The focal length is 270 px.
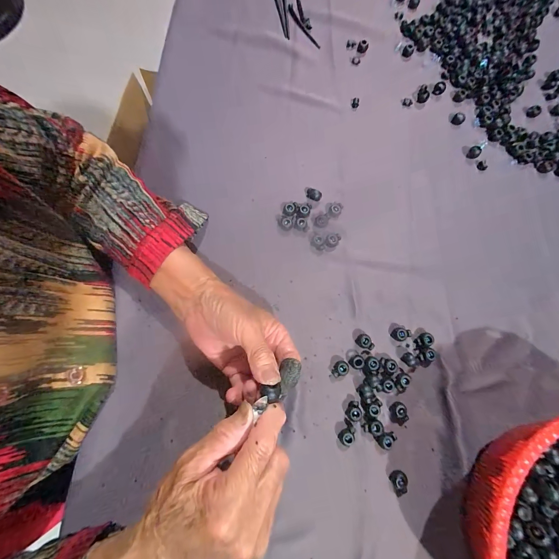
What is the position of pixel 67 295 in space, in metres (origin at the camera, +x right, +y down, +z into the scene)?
(-0.197, 0.015, 0.259)

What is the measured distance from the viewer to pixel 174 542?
6.98 inches

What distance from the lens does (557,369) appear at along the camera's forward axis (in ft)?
1.030

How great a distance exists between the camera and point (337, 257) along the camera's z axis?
333 millimetres

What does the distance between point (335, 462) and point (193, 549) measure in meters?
0.157

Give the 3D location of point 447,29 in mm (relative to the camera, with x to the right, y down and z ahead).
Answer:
(256, -380, 407)

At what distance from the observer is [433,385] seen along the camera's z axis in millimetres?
303

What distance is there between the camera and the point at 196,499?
176mm

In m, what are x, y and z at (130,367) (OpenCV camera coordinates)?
(-0.162, 0.096, 0.303)

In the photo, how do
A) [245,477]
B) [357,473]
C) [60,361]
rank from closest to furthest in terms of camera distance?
1. [245,477]
2. [60,361]
3. [357,473]

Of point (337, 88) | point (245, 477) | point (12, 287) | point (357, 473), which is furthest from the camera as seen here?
point (337, 88)

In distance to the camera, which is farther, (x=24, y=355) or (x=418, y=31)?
(x=418, y=31)

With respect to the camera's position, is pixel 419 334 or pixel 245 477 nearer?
pixel 245 477

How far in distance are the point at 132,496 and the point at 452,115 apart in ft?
1.972

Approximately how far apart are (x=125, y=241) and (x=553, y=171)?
0.546 meters

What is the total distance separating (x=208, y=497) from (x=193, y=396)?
13.4 cm

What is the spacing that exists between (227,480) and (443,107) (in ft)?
1.668

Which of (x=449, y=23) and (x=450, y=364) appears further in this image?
(x=449, y=23)

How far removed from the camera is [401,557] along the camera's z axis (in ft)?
0.882

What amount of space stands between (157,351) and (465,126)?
502 mm

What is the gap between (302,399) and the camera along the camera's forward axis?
29.6 centimetres

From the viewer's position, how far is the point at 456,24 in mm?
407

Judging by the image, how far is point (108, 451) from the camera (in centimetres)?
28.1
